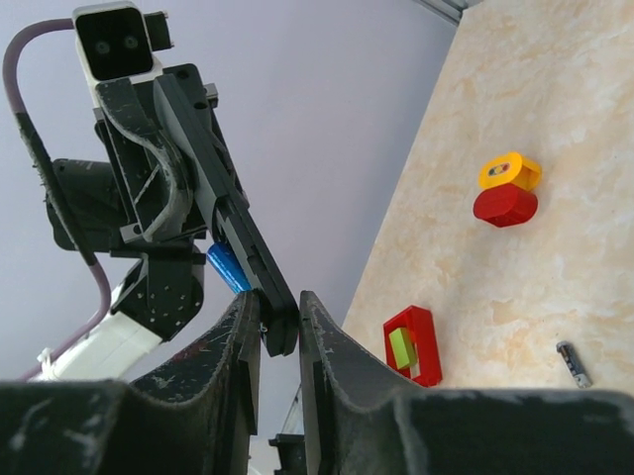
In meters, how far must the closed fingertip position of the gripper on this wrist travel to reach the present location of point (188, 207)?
0.086

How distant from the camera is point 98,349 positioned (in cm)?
35.9

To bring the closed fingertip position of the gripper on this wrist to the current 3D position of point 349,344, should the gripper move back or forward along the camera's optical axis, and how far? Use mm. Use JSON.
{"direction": "back", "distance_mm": 52}

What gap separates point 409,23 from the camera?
802 mm

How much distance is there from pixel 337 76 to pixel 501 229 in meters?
0.416

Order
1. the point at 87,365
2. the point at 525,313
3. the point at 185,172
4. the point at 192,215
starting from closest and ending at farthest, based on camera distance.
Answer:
the point at 185,172 → the point at 192,215 → the point at 87,365 → the point at 525,313

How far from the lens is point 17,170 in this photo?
0.627 metres

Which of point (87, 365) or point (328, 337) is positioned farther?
point (87, 365)

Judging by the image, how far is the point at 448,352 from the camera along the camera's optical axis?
1.741 feet

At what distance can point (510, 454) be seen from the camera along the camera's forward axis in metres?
0.031

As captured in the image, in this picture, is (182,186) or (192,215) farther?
(192,215)

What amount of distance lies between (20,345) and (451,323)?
66.8 centimetres

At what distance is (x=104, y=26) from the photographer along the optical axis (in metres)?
0.259

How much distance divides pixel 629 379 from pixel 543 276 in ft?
0.410

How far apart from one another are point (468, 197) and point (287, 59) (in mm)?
387

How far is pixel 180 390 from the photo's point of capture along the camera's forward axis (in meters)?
0.066

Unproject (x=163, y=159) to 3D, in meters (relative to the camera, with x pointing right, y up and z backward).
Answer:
(-0.067, 0.034, -0.183)

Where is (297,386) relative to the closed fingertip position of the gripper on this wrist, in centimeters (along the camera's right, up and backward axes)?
(-2.6, -27.6, -70.4)

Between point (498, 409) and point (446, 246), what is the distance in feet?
1.939

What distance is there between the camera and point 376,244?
0.772 m

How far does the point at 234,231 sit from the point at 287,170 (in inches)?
24.69

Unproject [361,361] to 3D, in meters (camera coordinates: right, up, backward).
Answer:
(0.009, -0.025, -0.086)

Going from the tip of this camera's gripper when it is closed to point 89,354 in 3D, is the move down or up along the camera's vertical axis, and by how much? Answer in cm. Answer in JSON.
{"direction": "down", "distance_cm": 8.1}

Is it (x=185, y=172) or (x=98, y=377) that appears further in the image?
(x=98, y=377)

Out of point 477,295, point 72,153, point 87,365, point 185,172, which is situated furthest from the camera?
point 72,153

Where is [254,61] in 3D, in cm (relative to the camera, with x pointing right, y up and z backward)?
(-10.7, 29.8, -72.0)

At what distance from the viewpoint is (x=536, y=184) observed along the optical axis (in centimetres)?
49.7
